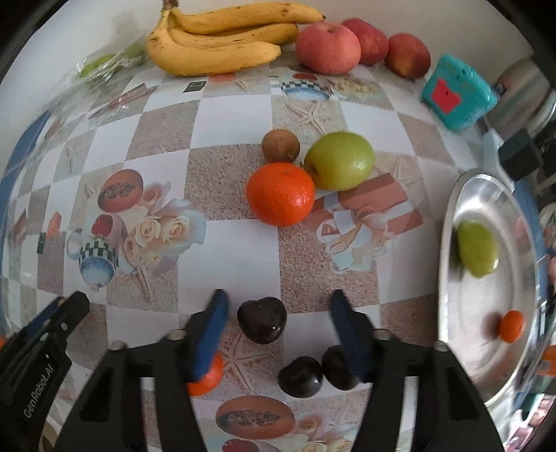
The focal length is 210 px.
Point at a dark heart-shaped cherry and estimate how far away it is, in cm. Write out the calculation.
Position in the image: (262, 320)
Edges: (239, 325), (287, 316)
Size in the image = sqrt((287 - 239)**2 + (325 - 316)**2) = 49 px
True size ~ 2.6 cm
Depth = focal length * true size / size in the image = 210 * 2.6 / 49 = 11.1 cm
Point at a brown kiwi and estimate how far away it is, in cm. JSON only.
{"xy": [280, 145], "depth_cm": 12.7}
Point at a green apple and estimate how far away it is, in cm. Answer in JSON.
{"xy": [341, 161], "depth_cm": 11.4}
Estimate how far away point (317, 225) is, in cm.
13.8
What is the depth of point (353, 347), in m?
0.077
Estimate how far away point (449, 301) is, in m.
0.127
